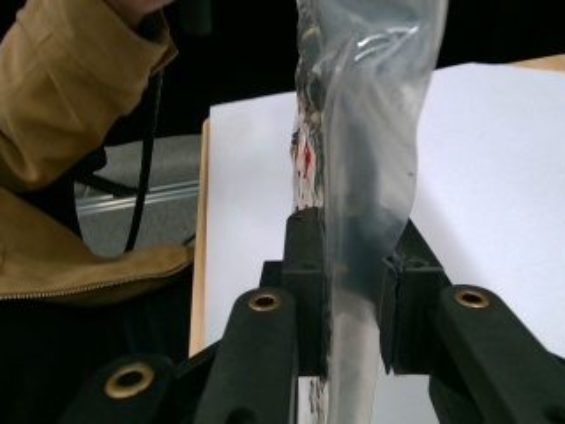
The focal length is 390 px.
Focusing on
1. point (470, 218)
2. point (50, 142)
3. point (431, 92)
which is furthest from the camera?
point (431, 92)

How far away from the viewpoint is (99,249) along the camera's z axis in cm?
134.2

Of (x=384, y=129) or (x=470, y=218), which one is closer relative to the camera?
(x=384, y=129)

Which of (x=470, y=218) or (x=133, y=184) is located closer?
(x=470, y=218)

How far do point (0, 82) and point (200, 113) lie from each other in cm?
106.8

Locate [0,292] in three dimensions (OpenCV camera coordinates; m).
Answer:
(-0.243, 0.070, 0.351)

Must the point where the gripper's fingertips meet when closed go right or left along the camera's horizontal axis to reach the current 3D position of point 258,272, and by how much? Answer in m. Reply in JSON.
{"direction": "left", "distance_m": 0.039}

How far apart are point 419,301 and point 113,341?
388mm

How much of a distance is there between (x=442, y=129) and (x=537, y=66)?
251mm

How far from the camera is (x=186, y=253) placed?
472 millimetres

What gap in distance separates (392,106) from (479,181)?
0.36 meters

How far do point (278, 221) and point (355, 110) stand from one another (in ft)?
1.05

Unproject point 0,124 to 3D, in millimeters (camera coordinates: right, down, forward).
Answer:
(-268, -84, 388)

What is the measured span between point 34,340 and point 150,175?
1.29 meters

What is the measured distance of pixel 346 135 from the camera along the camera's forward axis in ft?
0.23

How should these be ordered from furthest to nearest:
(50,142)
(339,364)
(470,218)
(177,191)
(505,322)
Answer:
(177,191)
(50,142)
(470,218)
(339,364)
(505,322)

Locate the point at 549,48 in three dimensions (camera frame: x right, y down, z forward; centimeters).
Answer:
(91.0, -55.7, 122.8)

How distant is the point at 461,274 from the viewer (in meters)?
0.31

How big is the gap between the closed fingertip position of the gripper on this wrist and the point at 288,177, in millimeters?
320

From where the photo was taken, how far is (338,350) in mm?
83

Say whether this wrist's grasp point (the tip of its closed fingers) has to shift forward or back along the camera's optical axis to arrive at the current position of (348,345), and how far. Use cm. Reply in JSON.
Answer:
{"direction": "back", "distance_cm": 2.8}

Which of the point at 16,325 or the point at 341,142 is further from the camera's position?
the point at 16,325

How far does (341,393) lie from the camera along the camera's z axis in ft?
0.28

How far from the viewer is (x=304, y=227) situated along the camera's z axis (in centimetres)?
10.0

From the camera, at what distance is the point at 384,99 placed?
2.71 inches

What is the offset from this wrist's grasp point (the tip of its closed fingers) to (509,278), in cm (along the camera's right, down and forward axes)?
(16.9, 4.8, 18.9)

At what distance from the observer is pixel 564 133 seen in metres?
0.41
